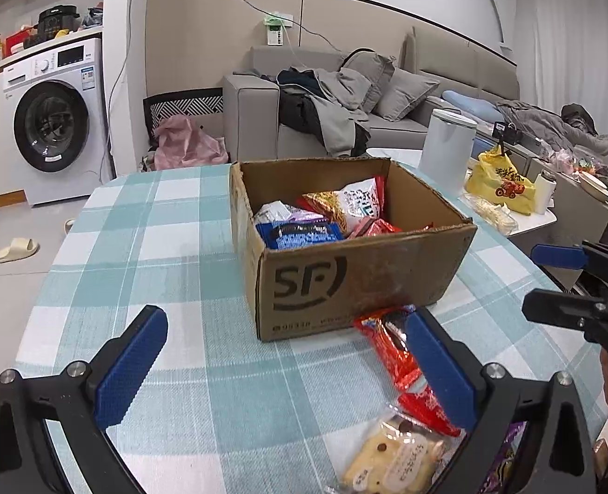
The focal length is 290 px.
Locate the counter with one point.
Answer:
(183, 260)

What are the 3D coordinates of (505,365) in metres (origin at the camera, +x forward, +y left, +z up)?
(0.281, -0.263, -0.159)

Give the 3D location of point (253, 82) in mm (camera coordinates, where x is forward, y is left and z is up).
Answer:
(1472, 292, 973)

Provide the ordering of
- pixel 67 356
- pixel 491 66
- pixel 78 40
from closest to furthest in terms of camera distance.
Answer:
pixel 67 356, pixel 78 40, pixel 491 66

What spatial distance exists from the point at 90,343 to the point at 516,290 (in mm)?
634

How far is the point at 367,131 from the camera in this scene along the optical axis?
1.60 metres

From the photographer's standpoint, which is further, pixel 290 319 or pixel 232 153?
pixel 232 153

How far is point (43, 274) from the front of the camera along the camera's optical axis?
966mm

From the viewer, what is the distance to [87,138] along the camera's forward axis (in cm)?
129.6

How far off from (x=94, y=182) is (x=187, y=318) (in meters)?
1.76

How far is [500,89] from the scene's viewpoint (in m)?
2.59

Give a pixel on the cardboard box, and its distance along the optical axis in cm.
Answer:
[355,288], 27.7 cm

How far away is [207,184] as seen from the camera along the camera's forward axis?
1.916 feet

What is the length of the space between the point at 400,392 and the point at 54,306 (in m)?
0.44

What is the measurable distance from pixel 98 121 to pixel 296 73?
133.3 cm

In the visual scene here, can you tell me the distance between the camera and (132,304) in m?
0.31

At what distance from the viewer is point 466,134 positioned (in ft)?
2.47

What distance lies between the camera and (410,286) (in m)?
0.31

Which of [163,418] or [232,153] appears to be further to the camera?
[232,153]
